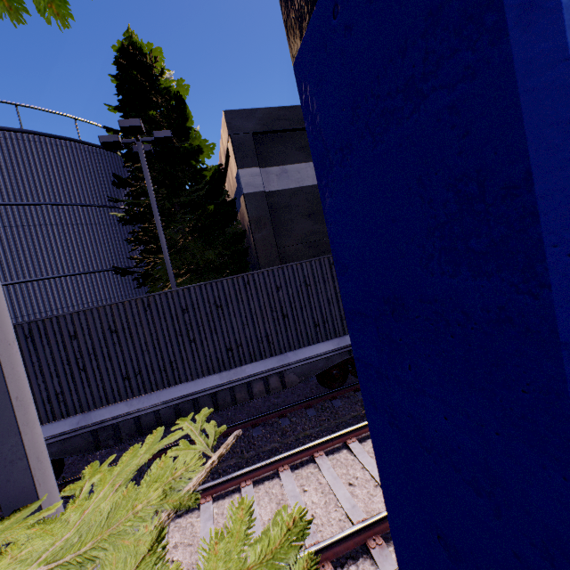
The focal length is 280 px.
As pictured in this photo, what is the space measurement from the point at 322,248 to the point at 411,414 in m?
12.4

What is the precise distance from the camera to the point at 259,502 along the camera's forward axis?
5141 mm

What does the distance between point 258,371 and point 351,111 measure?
23.6 feet

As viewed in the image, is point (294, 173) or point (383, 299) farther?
point (294, 173)

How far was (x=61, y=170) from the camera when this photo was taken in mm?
12641

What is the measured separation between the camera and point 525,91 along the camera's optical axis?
1.66 ft

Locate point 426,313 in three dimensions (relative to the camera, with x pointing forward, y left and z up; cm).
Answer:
(86, -43, -8)

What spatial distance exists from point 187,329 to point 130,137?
1061 cm

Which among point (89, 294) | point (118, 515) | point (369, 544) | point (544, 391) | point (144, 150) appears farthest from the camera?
point (89, 294)

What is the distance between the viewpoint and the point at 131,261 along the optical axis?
48.1 ft

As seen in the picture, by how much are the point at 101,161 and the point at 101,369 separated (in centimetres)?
1194

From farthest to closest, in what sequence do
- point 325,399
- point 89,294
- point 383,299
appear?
point 89,294, point 325,399, point 383,299

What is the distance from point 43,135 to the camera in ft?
40.3

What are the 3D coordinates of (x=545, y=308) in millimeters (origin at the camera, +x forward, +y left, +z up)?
(550, -503, -46)

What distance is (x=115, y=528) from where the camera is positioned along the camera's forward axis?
109cm

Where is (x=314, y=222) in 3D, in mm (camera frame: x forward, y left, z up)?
(13117, -1373, 2890)

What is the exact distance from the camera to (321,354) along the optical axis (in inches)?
312

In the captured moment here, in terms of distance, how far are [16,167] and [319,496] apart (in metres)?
15.7

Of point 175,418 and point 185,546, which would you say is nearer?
point 185,546

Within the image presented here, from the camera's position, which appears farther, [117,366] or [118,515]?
[117,366]

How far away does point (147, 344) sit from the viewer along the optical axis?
7.04 metres

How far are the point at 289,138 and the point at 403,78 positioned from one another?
44.2 ft

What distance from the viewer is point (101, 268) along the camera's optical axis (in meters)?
13.4
